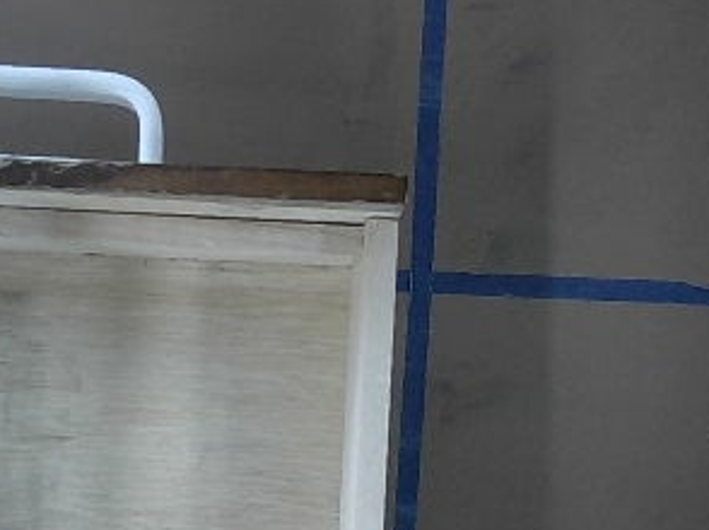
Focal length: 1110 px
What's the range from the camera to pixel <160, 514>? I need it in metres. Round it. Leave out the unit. 0.37
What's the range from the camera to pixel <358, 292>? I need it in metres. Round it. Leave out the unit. 0.36
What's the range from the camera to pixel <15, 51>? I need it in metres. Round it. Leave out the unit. 0.48
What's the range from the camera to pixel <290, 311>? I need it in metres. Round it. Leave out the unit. 0.38
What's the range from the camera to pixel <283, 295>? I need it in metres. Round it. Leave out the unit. 0.38
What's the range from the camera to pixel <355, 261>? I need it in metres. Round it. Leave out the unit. 0.37
